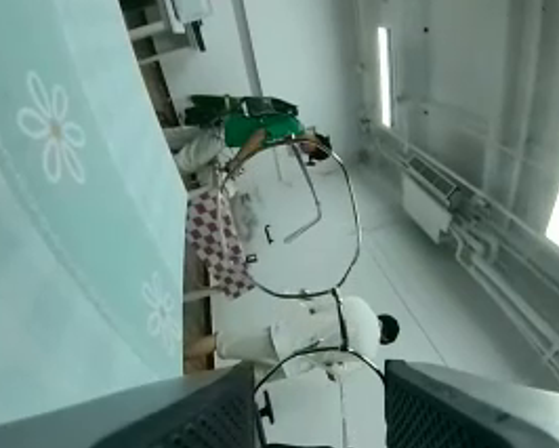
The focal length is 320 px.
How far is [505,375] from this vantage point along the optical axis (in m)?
2.159

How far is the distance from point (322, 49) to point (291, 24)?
1.929 feet

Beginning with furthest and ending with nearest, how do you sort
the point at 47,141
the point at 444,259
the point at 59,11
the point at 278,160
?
1. the point at 278,160
2. the point at 444,259
3. the point at 59,11
4. the point at 47,141

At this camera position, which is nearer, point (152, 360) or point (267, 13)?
point (152, 360)

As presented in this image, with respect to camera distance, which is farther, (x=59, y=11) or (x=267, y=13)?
(x=267, y=13)

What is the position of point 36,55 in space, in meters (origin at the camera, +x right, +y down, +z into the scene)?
(-0.327, -0.217, 0.341)

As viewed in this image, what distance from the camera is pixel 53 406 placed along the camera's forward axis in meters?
0.243

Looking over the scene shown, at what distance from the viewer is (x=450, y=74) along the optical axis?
315.1 centimetres

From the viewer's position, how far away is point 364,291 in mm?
3242

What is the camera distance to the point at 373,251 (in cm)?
368.1

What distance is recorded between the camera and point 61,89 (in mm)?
402

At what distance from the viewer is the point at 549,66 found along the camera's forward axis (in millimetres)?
1973

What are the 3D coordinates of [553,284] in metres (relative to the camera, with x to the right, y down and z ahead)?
(2.418, 0.574, 2.214)

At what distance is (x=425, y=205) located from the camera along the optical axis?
3.449m

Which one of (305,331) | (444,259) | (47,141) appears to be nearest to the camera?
(47,141)

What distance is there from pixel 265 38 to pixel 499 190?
3.520m

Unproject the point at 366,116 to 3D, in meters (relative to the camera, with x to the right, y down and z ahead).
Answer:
(1.381, -1.726, 4.787)

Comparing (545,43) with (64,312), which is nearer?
(64,312)

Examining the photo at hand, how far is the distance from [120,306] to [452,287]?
3.345 metres

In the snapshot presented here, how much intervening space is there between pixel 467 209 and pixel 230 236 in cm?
254.6

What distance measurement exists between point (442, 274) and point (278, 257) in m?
1.931

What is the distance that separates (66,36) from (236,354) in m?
1.772

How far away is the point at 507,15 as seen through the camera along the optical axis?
1971mm
